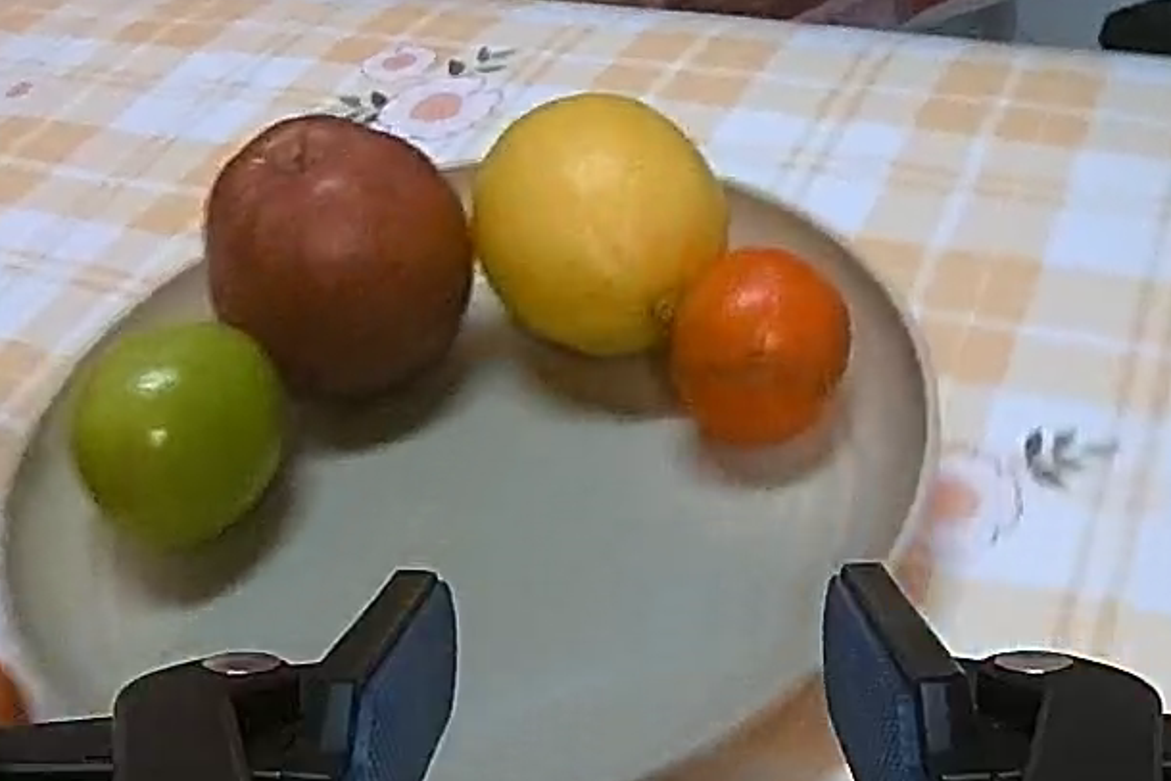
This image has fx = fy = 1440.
width (the red apple at (342, 248)): 6.7 centimetres.
Euclidean distance the green apple at (175, 426) to the beige plate at (553, 593): 8.3 centimetres.
the green apple at (175, 426) z distance from camera: 27.8 centimetres.
range to the beige plate: 27.7 centimetres.
range the lemon at (597, 225) to the red apple at (342, 248): 5.5 centimetres.
